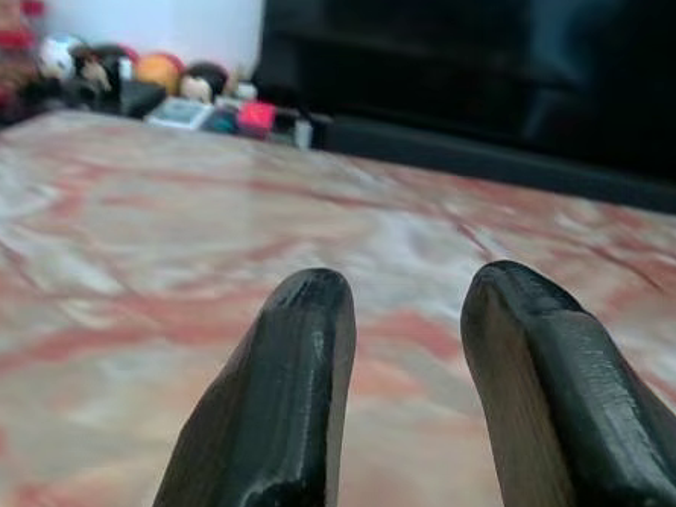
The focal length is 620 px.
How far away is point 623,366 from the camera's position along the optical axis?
0.223ft

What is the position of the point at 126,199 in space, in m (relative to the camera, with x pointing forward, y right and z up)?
(0.571, -0.193, 0.050)

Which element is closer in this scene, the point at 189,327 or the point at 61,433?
the point at 61,433

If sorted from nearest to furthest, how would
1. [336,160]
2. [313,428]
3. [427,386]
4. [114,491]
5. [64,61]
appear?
[313,428], [114,491], [427,386], [336,160], [64,61]

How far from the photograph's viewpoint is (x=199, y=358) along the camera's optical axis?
1.243 feet

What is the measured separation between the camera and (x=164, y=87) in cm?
126.3

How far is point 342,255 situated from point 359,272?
0.099ft

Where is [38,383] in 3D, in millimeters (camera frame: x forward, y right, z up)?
(344, -164, -71)

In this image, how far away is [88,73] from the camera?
1340 mm

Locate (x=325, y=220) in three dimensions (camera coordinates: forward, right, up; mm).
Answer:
(586, -11, 32)

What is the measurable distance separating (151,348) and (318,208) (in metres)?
0.269

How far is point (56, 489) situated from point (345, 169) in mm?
526

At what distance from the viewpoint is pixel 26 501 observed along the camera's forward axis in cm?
27.7

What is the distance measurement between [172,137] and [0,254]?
1.272 feet

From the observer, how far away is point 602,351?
69 mm

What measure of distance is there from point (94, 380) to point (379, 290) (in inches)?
8.49

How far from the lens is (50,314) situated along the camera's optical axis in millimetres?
400

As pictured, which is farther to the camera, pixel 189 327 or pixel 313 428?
pixel 189 327

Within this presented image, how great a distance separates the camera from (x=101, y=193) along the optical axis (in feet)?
1.897

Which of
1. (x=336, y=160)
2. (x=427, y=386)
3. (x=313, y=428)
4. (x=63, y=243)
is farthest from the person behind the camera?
(x=336, y=160)

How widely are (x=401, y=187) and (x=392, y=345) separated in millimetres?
324

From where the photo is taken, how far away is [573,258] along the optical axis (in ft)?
1.917

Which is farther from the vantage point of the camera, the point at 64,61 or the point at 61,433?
the point at 64,61
